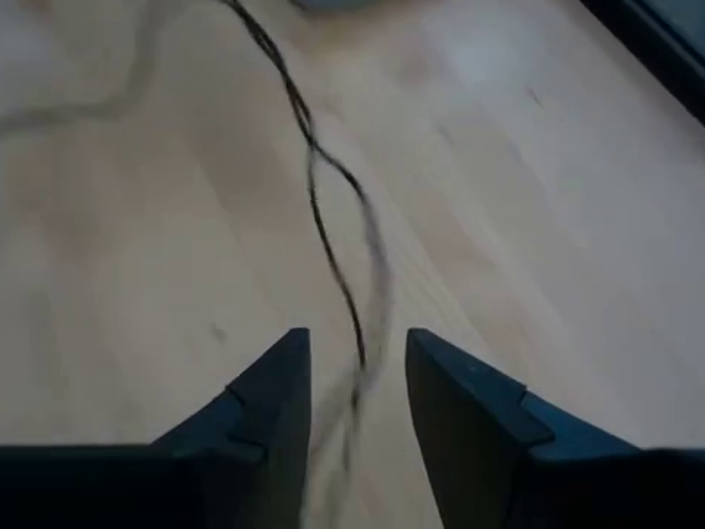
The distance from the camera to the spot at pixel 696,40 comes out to 13.0 in.
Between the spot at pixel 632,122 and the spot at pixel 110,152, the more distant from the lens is the spot at pixel 632,122.
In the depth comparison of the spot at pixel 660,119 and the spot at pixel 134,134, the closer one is the spot at pixel 134,134.
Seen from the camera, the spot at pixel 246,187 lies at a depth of 10.0 in.
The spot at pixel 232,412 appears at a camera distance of 2.6 in.
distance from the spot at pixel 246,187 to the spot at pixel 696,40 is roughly 12.2 in
